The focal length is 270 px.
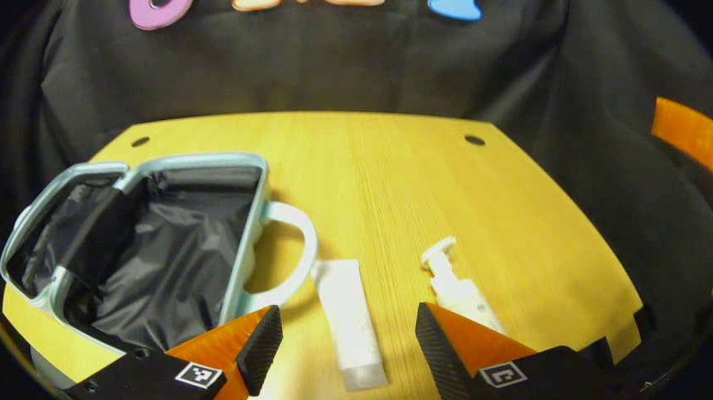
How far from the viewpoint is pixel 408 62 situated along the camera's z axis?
593mm

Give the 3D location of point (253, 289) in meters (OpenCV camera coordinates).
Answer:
(-0.108, 0.108, 0.252)

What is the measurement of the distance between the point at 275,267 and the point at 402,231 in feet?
0.561

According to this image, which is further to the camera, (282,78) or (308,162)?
(282,78)

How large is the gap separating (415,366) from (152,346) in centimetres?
26.0

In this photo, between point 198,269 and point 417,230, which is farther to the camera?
point 417,230

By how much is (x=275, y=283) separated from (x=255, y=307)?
6.7 cm

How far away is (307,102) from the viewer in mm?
658

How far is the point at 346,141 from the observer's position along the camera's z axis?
0.543 m

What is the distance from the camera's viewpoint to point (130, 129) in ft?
1.949

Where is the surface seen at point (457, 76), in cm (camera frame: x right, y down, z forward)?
(28.2, -38.8, 62.8)

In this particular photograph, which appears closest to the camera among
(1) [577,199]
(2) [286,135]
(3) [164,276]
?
(3) [164,276]

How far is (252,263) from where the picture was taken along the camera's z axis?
247 millimetres

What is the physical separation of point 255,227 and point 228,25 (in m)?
0.591

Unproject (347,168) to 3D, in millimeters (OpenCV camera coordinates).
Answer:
(-15, -62, 461)

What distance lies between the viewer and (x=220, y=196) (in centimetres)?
34.6

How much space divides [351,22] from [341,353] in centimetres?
70.1

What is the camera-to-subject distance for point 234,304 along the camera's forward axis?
180 millimetres

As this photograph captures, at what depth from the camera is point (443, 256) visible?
10.70 inches

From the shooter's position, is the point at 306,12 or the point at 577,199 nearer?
the point at 306,12

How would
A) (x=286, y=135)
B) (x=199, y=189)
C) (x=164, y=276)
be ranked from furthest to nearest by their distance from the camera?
(x=286, y=135)
(x=199, y=189)
(x=164, y=276)

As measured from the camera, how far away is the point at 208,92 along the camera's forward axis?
59.2 cm

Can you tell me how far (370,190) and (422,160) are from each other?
153mm
